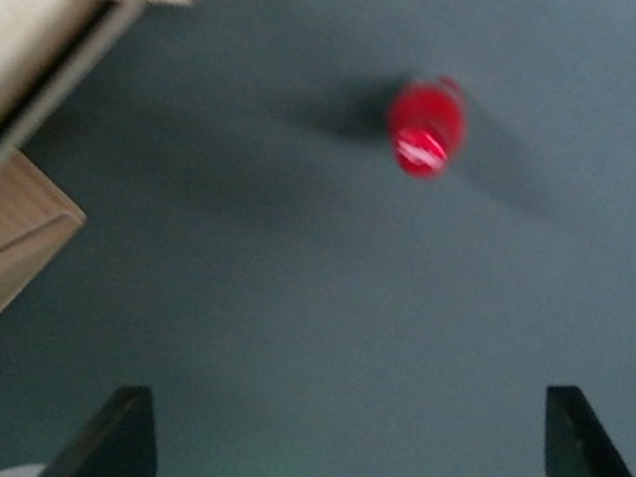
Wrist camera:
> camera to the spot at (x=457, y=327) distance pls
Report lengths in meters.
~0.622m.
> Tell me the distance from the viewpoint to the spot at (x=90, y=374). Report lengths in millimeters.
~714mm.
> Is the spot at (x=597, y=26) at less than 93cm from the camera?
Yep.
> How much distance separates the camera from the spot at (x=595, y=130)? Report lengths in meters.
~0.532m.
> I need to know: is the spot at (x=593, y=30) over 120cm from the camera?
Nope.
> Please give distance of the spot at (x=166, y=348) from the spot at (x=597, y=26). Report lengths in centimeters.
~49.8cm.
